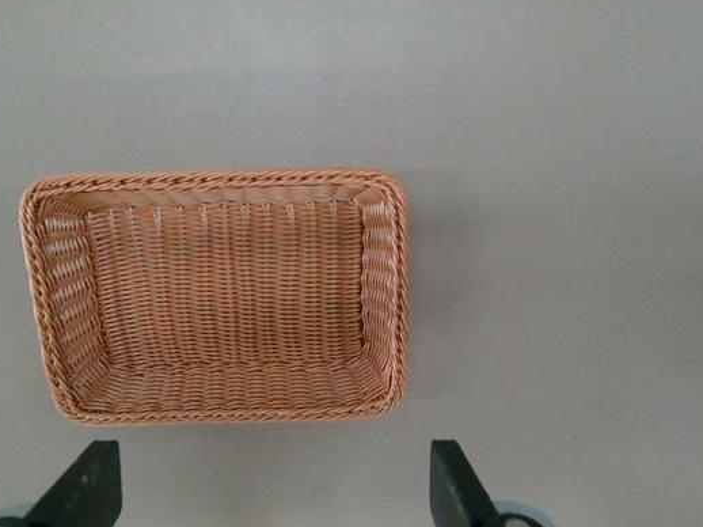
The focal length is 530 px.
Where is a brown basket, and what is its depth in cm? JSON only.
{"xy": [204, 295], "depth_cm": 53.9}
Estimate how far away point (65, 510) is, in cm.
11.8
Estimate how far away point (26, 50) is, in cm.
48.3
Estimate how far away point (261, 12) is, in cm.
47.8
